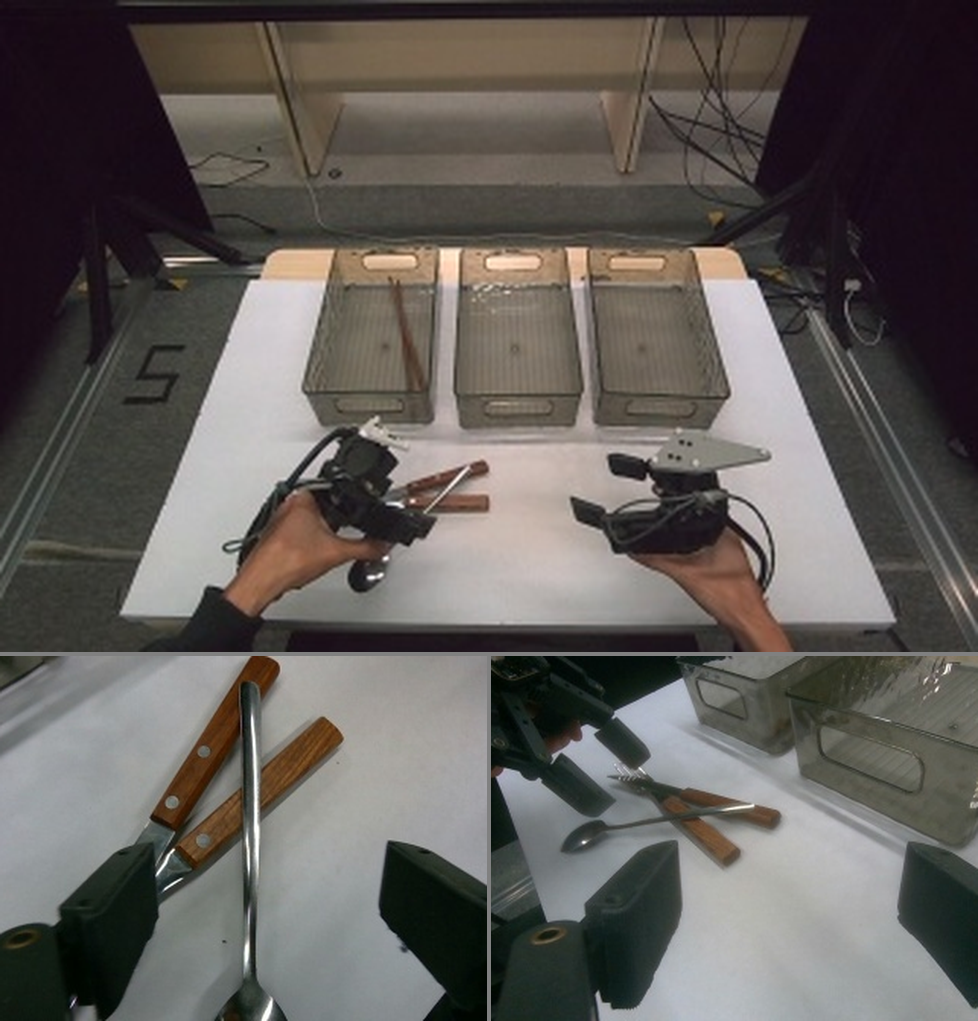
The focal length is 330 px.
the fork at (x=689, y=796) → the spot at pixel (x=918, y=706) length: 0.248 m.
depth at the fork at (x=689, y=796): 0.299 m.
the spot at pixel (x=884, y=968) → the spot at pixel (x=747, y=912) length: 0.087 m.
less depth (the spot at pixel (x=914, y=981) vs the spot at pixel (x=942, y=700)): The spot at pixel (x=914, y=981).
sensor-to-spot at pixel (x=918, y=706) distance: 0.323 m.
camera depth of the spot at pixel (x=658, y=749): 0.397 m.
